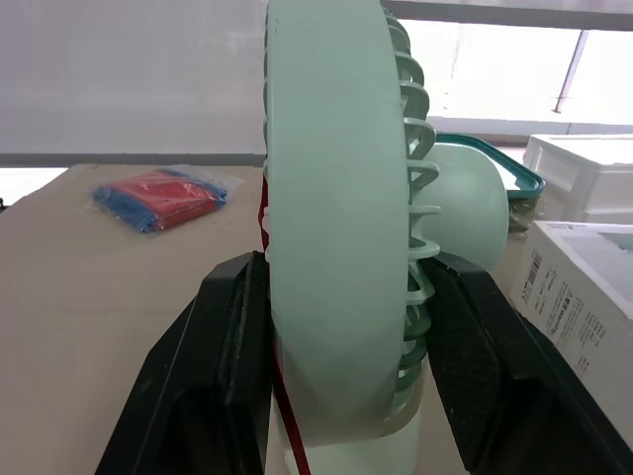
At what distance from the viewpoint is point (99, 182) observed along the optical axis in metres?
0.562

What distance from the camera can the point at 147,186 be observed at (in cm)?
48.7

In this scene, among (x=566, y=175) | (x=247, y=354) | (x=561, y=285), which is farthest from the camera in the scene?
(x=566, y=175)

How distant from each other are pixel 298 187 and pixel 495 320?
40mm

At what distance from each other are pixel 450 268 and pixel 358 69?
42mm

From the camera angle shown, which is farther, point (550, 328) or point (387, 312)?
point (550, 328)

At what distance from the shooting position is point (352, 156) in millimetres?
69

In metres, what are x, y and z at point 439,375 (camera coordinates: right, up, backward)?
(0.025, -0.028, -0.078)

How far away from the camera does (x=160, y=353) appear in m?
0.061

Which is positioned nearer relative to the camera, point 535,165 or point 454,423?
point 454,423

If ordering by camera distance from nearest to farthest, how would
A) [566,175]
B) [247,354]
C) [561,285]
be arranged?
[247,354] → [561,285] → [566,175]

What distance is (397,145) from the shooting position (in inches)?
2.75

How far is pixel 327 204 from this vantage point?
0.067 meters

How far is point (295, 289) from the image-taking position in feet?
0.220

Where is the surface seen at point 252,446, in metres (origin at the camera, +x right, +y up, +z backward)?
(-0.010, -0.032, -0.059)

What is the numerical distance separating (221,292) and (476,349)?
0.145 feet

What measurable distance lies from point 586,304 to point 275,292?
28.0cm

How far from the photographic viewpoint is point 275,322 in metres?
0.068

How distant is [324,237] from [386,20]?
0.158 feet

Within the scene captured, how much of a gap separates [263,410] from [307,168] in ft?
0.135

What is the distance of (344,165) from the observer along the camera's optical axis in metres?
0.068

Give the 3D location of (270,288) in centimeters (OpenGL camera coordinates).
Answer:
(-0.9, -1.0, -7.5)

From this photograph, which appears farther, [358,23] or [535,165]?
[535,165]
